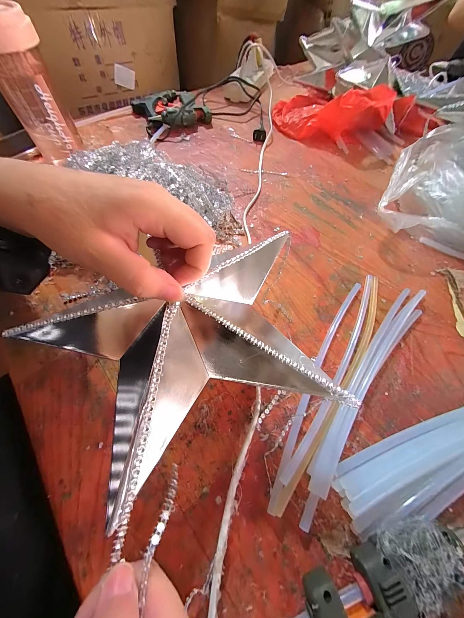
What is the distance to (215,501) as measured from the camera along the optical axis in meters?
0.181

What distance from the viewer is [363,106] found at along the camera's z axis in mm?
420

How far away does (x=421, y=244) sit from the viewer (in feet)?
1.129

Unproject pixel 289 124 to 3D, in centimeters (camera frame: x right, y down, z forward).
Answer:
(12.6, -40.8, 49.1)

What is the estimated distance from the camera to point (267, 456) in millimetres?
196

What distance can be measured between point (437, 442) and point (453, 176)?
1.247 feet

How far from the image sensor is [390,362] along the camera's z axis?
245 mm

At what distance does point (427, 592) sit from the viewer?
13.5 centimetres

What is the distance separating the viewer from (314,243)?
335 millimetres

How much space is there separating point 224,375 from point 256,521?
124 mm

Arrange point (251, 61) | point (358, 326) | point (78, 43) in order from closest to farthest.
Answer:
point (358, 326) → point (251, 61) → point (78, 43)

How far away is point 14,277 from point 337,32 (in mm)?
810

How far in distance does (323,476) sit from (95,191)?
0.263 m

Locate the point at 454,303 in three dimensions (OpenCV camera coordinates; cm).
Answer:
(28.6, -0.7, 28.6)

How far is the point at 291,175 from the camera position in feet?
1.391

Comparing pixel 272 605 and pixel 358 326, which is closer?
pixel 272 605

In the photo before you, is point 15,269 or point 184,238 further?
point 15,269

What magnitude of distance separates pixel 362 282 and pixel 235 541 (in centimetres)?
30.3

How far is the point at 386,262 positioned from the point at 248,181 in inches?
10.56

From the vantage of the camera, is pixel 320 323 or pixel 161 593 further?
pixel 320 323

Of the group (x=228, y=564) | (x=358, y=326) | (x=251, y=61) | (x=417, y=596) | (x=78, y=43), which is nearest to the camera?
(x=417, y=596)

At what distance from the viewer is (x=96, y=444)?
198mm

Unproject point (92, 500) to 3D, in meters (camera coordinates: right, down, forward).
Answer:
(-0.112, 0.154, 0.179)
